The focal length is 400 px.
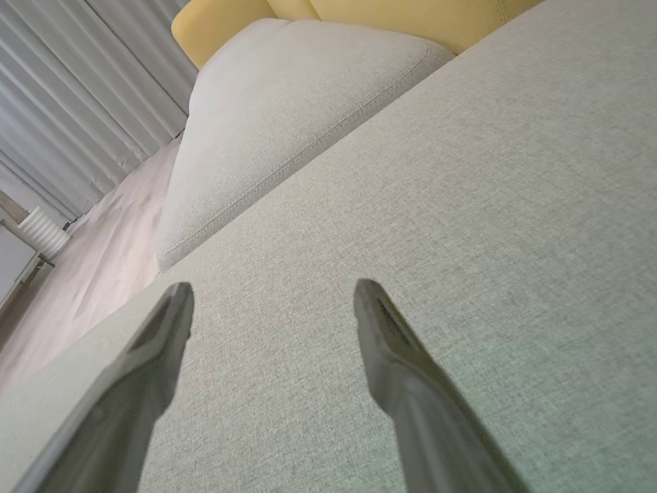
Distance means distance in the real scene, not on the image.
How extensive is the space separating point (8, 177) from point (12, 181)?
5.2 cm

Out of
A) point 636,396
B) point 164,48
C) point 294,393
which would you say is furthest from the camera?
point 164,48

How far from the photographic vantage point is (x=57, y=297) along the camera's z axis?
2102mm

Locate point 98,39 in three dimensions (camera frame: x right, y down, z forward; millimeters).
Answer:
(-1857, -1689, 3052)

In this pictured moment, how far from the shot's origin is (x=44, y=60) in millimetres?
3022

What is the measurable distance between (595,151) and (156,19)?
3.71 meters

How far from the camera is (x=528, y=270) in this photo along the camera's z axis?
19.2 cm

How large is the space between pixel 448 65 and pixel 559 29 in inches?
4.08

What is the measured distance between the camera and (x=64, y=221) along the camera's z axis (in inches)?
143.67

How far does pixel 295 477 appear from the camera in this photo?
0.572 feet

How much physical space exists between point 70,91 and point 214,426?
3.92m

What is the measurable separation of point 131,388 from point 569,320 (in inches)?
6.41

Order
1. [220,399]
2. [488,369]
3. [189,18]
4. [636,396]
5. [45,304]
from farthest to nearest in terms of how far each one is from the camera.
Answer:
[189,18], [45,304], [220,399], [488,369], [636,396]

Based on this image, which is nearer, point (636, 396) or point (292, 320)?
point (636, 396)

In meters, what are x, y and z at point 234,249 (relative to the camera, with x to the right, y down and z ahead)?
(-0.086, 0.003, 0.358)

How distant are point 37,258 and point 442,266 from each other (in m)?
3.25

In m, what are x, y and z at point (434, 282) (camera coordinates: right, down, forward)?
(0.052, 0.018, 0.212)

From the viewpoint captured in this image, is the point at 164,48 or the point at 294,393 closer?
the point at 294,393

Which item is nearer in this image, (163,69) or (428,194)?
(428,194)

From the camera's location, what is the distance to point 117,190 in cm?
340.7

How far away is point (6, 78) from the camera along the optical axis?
3003 millimetres

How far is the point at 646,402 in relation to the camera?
0.14 metres

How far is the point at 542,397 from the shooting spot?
154mm
